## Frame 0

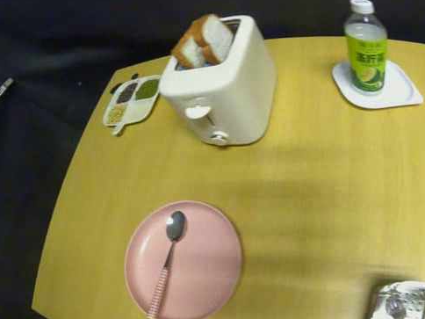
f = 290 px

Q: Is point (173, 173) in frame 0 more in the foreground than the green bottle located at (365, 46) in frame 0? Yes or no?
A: no
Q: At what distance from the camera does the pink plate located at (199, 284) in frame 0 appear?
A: 39.3 cm
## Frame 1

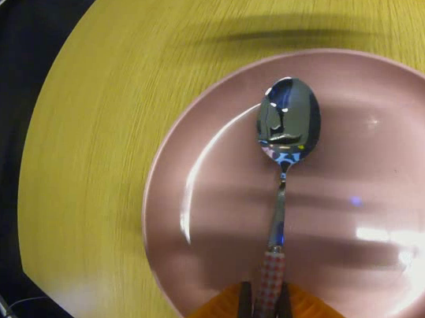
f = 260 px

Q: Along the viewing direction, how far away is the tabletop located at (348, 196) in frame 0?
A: 37.7 cm
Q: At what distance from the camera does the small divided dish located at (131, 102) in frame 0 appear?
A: 71.4 cm
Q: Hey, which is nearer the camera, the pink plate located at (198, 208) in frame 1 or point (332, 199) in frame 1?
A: point (332, 199) in frame 1
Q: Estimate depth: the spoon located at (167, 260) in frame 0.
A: 43.1 cm
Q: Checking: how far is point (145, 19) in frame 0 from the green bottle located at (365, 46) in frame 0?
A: 58.4 cm
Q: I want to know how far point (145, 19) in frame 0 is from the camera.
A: 69.8 cm
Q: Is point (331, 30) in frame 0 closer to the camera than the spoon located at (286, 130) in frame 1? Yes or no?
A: no
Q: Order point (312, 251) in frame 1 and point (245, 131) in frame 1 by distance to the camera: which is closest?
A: point (312, 251) in frame 1
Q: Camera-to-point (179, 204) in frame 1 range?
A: 17.2 cm
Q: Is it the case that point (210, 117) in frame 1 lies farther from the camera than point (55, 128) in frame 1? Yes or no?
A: no
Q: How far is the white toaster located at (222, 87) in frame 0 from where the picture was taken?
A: 37.1 cm
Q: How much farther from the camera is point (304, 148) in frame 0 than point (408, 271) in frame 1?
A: 34.7 cm
